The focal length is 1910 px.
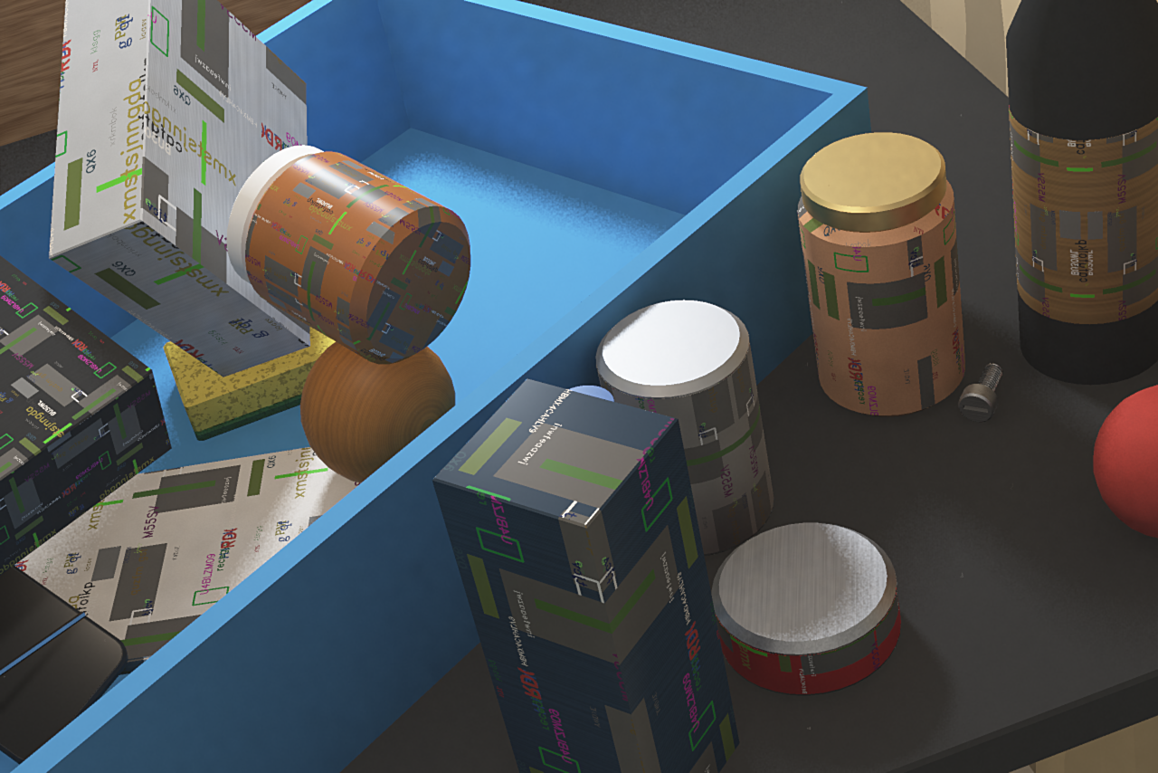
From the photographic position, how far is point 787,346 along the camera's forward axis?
1063mm

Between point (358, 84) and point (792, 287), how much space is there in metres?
0.389

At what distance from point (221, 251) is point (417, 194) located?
12.5 centimetres

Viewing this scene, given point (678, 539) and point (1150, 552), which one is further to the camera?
point (1150, 552)

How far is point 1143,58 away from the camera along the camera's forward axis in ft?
2.919

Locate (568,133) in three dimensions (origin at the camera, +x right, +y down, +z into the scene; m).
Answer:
(-0.007, -0.162, 1.223)

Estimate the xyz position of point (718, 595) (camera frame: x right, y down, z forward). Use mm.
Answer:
(64, 96, 880)

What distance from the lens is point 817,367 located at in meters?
1.054

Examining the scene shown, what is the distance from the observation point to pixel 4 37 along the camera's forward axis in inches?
54.76

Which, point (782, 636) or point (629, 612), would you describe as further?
point (782, 636)

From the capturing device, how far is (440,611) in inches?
35.55

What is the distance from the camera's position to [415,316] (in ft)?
3.159

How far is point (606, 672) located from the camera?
0.751 m

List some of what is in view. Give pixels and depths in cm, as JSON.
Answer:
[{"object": "jar", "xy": [882, 273], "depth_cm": 94.7}, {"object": "box", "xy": [170, 168], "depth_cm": 99.4}]

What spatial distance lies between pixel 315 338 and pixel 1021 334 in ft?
1.307

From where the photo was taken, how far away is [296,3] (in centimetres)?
144.4

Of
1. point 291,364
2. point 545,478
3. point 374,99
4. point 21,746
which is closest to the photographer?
point 545,478

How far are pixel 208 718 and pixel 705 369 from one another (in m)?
0.274
